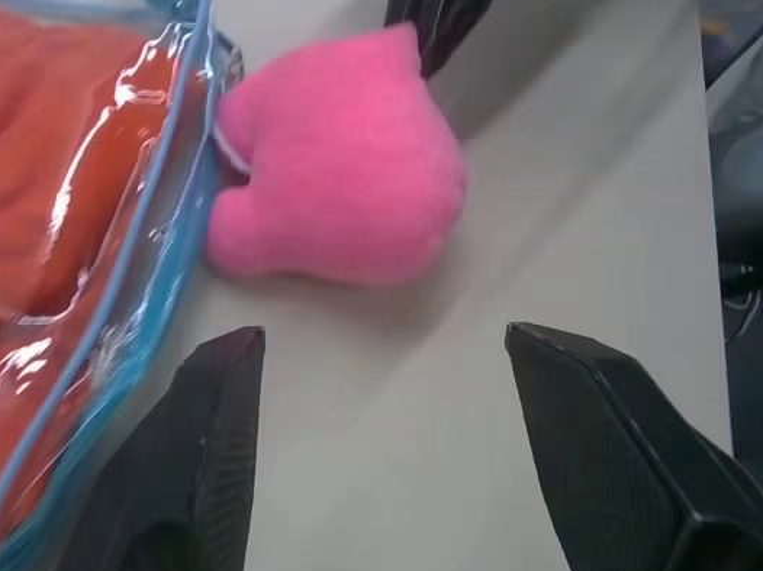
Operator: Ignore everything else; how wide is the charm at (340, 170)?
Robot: Side to side, the width of the charm at (340, 170) is about 0.079m.
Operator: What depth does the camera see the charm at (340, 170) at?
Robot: The depth of the charm at (340, 170) is 0.172m.
